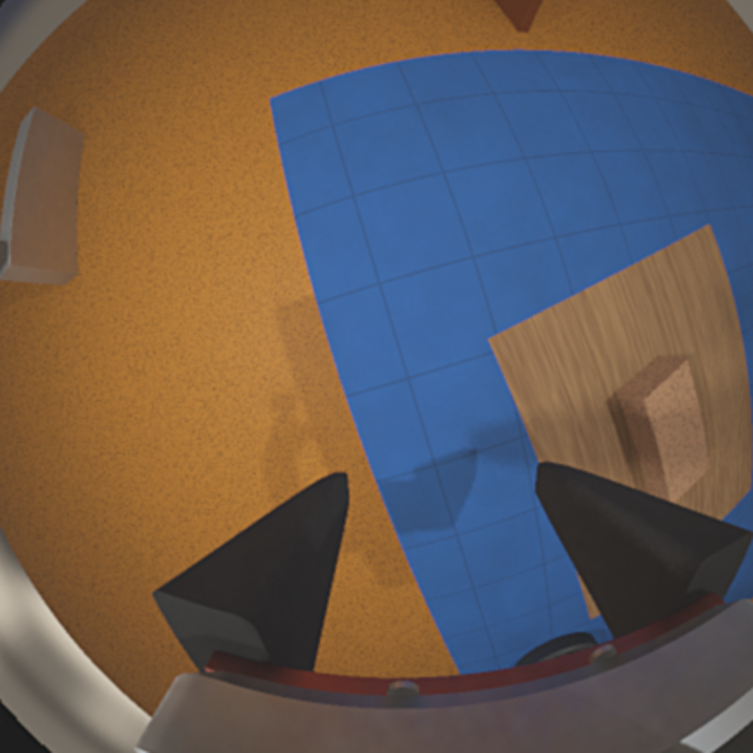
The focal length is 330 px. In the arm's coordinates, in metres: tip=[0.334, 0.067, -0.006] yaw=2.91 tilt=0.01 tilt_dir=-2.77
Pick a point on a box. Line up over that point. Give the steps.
Box: at (665, 426)
Where the gripper would land: (432, 440)
Error right in the picture ≈ 0.147 m
Error up in the picture ≈ 0.005 m
Picture right, in the arm's axes = (cos(yaw), sin(yaw)) = (cos(2.91), sin(2.91)) = (-0.973, 0.230)
Picture up, in the arm's axes = (-sin(yaw), cos(yaw)) = (-0.230, -0.973)
Move = error right × picture right + error up × picture up = 0.147 × (-0.973, 0.230) + 0.005 × (-0.230, -0.973) = (-0.144, 0.029) m
New position = tip + move = (0.334, 0.067) + (-0.144, 0.029) = (0.190, 0.096) m
Distance to move = √((-0.144)² + 0.029²) = 0.147 m
Lined up before the move (within 0.02 m)? 0.147 ≥ 0.02, so no
